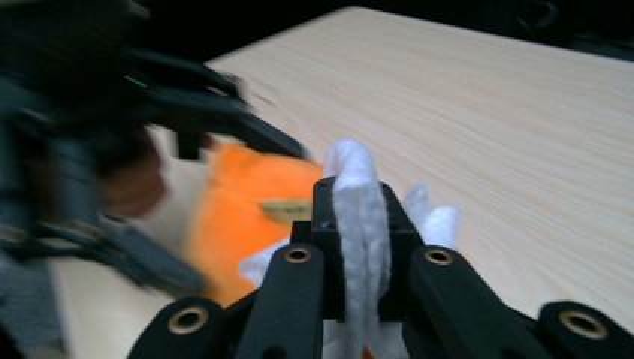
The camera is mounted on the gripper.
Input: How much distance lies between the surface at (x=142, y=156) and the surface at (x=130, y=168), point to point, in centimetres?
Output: 1.0 cm
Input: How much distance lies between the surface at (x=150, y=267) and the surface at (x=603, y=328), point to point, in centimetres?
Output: 12.0 cm
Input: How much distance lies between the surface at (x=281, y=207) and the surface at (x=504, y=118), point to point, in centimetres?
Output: 30.3 cm
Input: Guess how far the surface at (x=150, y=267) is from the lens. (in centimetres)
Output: 11.2 cm
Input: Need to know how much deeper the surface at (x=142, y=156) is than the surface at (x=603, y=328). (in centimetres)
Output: 13.3 cm
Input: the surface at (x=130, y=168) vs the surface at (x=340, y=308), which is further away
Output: The surface at (x=130, y=168)
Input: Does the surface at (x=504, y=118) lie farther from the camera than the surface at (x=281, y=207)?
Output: Yes
